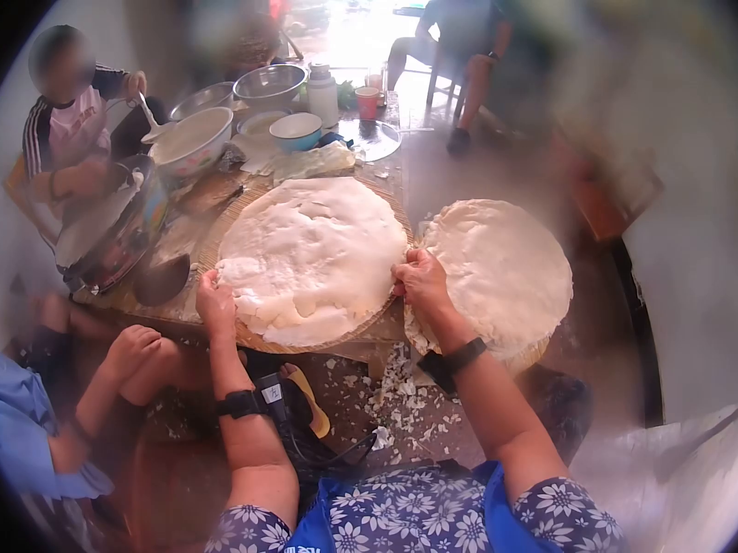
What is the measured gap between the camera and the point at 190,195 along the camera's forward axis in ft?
1.957

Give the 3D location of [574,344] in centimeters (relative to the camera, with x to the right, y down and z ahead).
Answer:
(82.9, 28.0, 89.9)

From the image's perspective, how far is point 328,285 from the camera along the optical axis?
456 millimetres

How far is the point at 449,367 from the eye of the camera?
36.4cm

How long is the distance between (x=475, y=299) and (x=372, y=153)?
443 millimetres

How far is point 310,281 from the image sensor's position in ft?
1.513

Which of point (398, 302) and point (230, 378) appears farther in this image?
point (398, 302)

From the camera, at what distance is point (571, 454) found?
0.331 m

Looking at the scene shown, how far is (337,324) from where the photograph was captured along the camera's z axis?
43.2 cm

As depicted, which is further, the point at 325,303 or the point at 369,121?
the point at 369,121

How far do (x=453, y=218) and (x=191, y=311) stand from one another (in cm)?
58.3

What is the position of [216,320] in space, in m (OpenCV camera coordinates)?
(-0.218, 0.062, 0.358)

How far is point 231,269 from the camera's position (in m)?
0.466

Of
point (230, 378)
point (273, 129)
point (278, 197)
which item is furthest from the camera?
point (273, 129)

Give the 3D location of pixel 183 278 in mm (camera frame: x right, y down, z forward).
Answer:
(-369, 4, 473)

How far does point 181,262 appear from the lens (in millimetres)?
474

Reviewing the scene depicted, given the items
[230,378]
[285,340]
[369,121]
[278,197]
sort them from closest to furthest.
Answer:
[230,378] < [285,340] < [278,197] < [369,121]

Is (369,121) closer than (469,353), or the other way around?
(469,353)

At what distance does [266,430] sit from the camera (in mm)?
324

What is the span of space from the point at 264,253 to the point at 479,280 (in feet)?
1.384

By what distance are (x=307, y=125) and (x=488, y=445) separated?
2.510 ft

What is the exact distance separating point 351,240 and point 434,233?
19.6 centimetres

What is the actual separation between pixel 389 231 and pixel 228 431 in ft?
1.375
